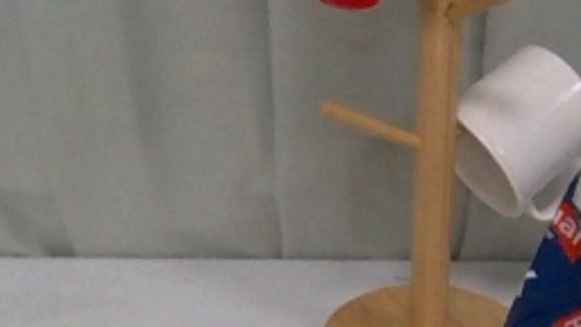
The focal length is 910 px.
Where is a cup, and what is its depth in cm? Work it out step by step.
Pixel: (532, 116)
Opposite edges: (483, 198), (564, 61)
Apparent span = √((564 - 483)² + (198 - 61)²) = 159 px
True span ≈ 8.4 cm
Distance = focal length × true span / apparent span = 910 × 8.4 / 159 = 48.1 cm
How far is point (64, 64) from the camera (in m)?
0.526
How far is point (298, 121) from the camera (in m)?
0.553
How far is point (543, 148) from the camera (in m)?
0.470
